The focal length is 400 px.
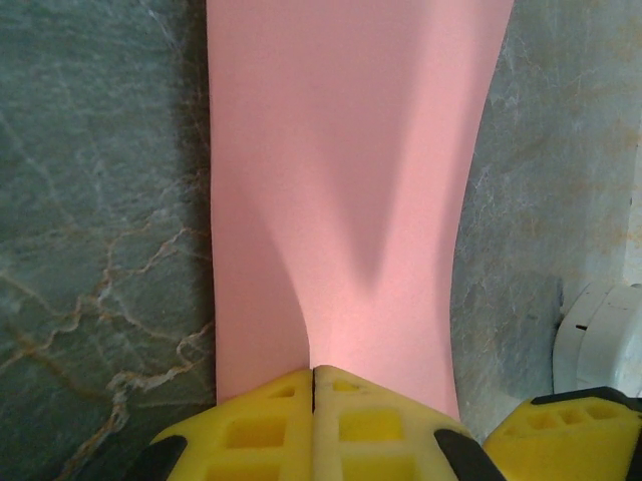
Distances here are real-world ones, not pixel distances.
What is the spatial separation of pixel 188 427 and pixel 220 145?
0.05 m

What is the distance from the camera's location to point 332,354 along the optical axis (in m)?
0.10

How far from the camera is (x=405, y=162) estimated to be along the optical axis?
0.12 metres

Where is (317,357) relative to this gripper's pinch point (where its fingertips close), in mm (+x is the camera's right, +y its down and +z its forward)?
(-1, -6, 5)

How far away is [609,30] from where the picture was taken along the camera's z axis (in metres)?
0.32

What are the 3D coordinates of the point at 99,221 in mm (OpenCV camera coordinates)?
(-33, -3, 60)

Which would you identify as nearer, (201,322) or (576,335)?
(201,322)

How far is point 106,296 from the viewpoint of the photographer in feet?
0.20

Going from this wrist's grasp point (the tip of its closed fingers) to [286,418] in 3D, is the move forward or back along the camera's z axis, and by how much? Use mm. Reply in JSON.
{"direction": "back", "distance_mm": 24}

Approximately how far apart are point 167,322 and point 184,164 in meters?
0.03

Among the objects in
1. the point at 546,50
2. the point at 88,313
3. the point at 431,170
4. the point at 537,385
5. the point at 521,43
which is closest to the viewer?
the point at 88,313

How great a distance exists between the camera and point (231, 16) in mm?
72

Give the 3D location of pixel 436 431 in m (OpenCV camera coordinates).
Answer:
(0.019, 0.030, 0.062)

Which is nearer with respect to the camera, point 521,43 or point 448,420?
point 448,420

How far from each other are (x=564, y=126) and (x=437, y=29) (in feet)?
0.57

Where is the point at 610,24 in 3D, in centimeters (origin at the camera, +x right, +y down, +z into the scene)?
(24.1, -17.8, 32.1)

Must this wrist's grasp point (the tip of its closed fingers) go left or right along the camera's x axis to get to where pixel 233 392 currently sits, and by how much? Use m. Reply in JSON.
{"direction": "left", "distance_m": 0.018}

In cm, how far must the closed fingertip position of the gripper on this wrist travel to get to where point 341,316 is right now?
1.9

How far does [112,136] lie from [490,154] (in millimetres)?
150

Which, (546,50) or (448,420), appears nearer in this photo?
(448,420)

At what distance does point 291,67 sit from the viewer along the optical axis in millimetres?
83

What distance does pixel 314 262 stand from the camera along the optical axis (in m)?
0.10

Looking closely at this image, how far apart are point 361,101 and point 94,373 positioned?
83 mm

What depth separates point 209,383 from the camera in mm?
77

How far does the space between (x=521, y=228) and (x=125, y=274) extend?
0.646ft

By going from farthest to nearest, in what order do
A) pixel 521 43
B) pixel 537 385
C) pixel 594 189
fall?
1. pixel 594 189
2. pixel 537 385
3. pixel 521 43

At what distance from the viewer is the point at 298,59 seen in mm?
84
